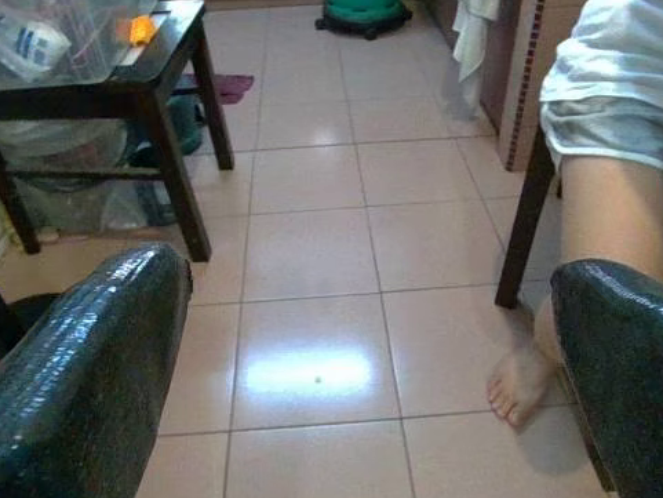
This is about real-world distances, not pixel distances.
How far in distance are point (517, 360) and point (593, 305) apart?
0.914 m

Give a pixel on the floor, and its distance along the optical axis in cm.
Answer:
(309, 374), 97.3 cm

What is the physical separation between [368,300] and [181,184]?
418 millimetres

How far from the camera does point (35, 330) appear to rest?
6.9 centimetres

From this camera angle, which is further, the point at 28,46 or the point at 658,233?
the point at 28,46

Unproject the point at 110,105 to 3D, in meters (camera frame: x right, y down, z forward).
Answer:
(-0.370, -0.241, 0.940)

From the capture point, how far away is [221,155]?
140.3 centimetres

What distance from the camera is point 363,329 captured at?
1039 mm

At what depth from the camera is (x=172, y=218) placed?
1269 mm

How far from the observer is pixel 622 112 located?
0.632 m

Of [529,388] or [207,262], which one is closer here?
[529,388]

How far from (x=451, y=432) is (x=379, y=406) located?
120 millimetres

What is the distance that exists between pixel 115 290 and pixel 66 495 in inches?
1.04

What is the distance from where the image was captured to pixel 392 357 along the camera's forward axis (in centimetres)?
99.0

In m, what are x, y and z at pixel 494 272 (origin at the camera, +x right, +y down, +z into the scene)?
(0.328, 0.047, 1.129)

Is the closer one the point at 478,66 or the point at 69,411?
the point at 69,411

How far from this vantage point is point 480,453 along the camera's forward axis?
2.817 feet

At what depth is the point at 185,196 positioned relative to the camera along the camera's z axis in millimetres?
1074
